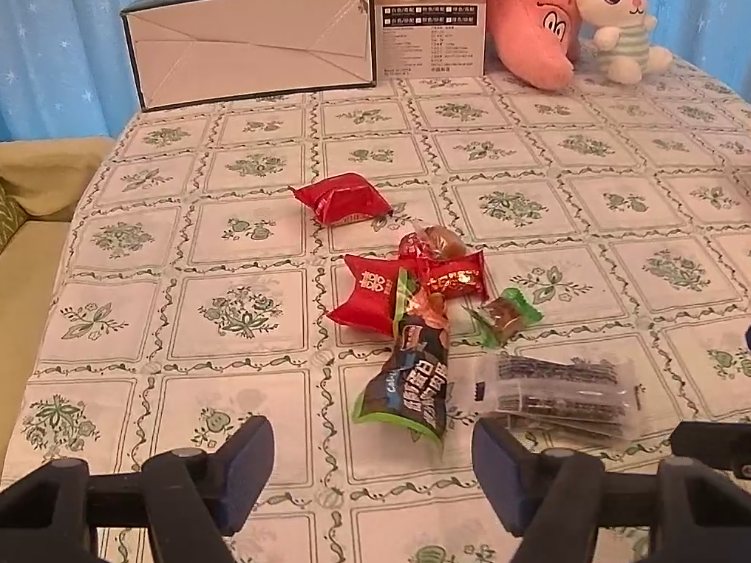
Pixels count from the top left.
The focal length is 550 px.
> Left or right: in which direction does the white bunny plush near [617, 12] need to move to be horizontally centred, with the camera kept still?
Left
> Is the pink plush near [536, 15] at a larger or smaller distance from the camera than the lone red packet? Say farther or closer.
Farther
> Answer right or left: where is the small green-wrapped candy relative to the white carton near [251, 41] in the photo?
Right
